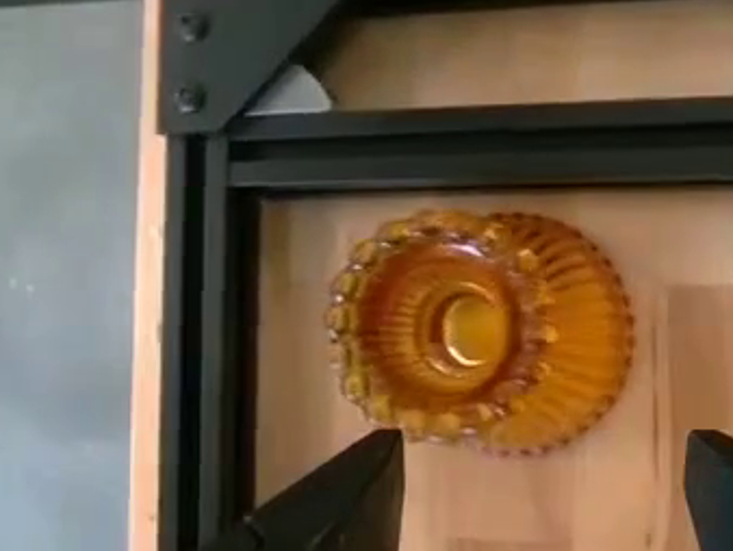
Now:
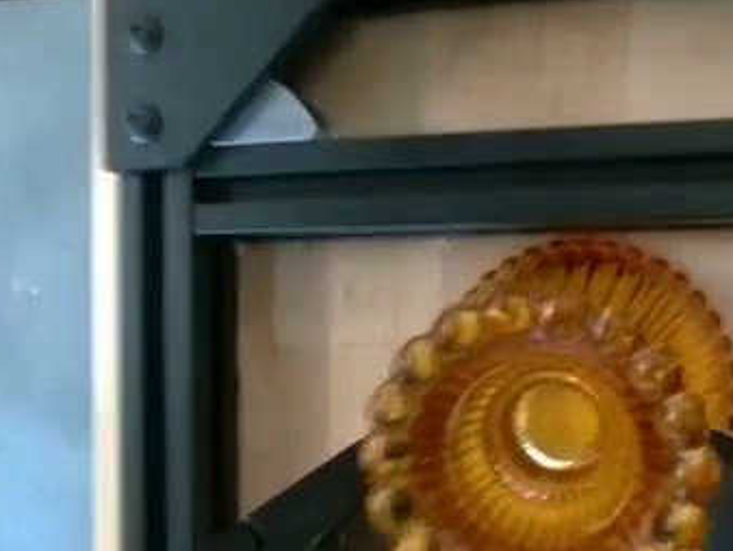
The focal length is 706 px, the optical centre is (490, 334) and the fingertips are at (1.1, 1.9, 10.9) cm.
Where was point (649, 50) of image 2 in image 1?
[596, 49]
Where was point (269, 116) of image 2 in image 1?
[293, 92]
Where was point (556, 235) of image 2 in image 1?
[524, 192]
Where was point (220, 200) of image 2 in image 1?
[251, 159]
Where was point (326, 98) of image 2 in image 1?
[337, 81]
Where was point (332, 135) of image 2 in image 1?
[344, 109]
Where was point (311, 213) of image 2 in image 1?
[325, 170]
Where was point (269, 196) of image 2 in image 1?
[292, 156]
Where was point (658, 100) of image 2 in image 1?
[601, 87]
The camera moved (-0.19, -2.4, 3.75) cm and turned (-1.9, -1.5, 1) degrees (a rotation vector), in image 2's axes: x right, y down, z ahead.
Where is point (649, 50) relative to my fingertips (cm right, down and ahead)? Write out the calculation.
Match in image 1: (596, 49)
Lens distortion: small
Corrected for the turn = (596, 49) rotated by (1.9, 1.5, -1) degrees = (611, 18)
Parallax in x = 611 - 649 = -38 px
Pixels from centre = 611 - 490 = 121 px
Depth = (focal length * move right - pixels from centre * move ahead) / parallax = (706 * (-0.19) - 121 * 3.75) / (-38) = (-134.14 - 453.75) / (-38) = -587.89 / (-38) = 15.5 cm
Right of the camera = (x - centre x) * depth / focal length = (649 - 490) * 15.5 / 706 = 3.5 cm
Down from the camera = (y - centre y) * depth / focal length = (50 - 334) * 15.5 / 706 = -6.2 cm
From the fingertips = (right, down, depth) - fingertips = (3.5, -6.2, 15.5) - (1.1, 1.9, 10.9) = (2.4, -8.1, 4.6) cm
If I closed now, would that point be between the fingertips? no
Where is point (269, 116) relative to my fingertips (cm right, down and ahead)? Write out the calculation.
Match in image 1: (293, 92)
Lens distortion: small
Corrected for the turn = (293, 92) rotated by (1.9, 1.5, -1) degrees = (306, 71)
Parallax in y = 71 - 116 = -45 px
Pixels from centre = 71 - 334 = -263 px
Depth = (focal length * move down - pixels from centre * move ahead) / parallax = (706 * (-2.4) - (-263) * 3.75) / (-45) = (-1694.4 - (-986.25)) / (-45) = -708.15 / (-45) = 15.7 cm
Right of the camera = (x - centre x) * depth / focal length = (269 - 490) * 15.7 / 706 = -4.9 cm
Down from the camera = (y - centre y) * depth / focal length = (116 - 334) * 15.7 / 706 = -4.8 cm
From the fingertips = (right, down, depth) - fingertips = (-4.9, -4.8, 15.7) - (1.1, 1.9, 10.9) = (-6.0, -6.7, 4.8) cm
If I closed now, would that point be between the fingertips? no
